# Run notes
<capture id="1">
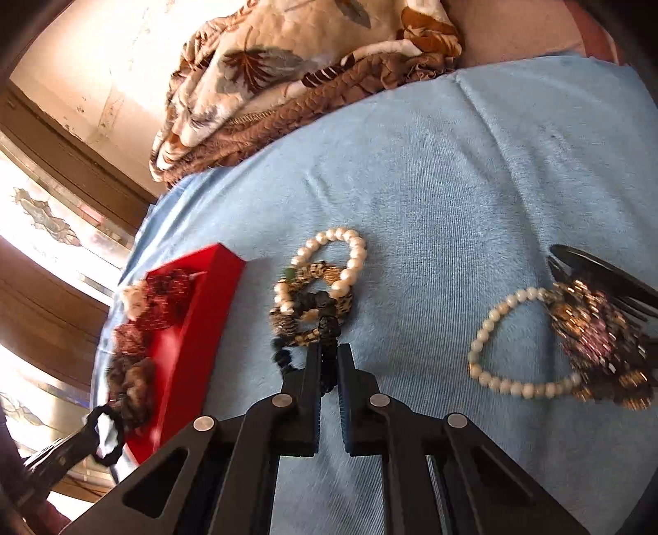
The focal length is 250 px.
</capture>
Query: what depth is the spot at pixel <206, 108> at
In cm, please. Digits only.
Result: 32.0
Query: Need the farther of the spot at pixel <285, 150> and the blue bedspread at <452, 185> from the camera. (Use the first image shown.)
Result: spot at pixel <285, 150>
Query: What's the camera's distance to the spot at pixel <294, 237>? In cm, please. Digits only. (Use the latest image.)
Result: 21.0
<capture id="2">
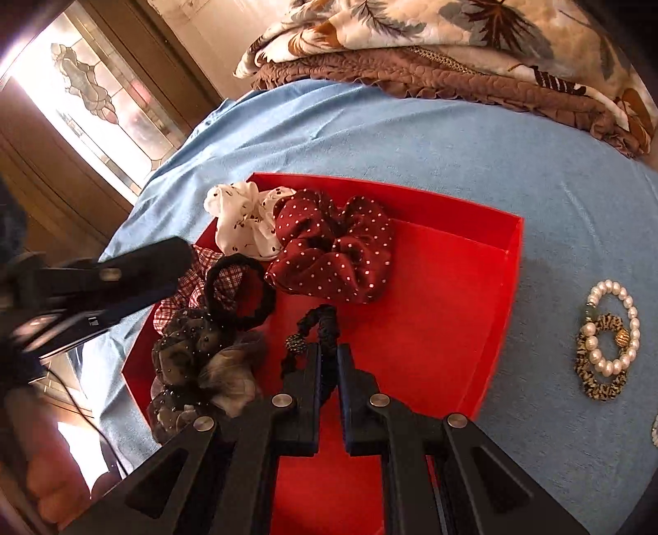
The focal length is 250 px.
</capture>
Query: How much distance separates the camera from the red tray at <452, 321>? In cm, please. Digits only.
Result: 13.1
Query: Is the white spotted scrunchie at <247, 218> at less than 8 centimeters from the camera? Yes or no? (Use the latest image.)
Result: No
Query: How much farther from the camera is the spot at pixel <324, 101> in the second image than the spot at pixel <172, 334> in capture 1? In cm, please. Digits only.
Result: 6.5
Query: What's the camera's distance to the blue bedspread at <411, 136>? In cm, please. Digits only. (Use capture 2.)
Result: 22.7
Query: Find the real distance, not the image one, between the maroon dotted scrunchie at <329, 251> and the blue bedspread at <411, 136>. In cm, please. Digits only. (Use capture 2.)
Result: 18.5
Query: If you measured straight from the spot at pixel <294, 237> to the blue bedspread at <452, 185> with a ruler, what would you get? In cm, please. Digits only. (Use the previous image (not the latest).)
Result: 13.2
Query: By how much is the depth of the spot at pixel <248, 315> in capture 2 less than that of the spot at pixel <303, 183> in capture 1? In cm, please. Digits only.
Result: 6.8
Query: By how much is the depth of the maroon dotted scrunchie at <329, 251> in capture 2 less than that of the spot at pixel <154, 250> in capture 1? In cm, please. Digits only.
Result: 32.7
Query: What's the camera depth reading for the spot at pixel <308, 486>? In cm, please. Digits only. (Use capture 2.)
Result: 11.0
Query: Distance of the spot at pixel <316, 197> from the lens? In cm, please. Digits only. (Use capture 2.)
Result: 16.2
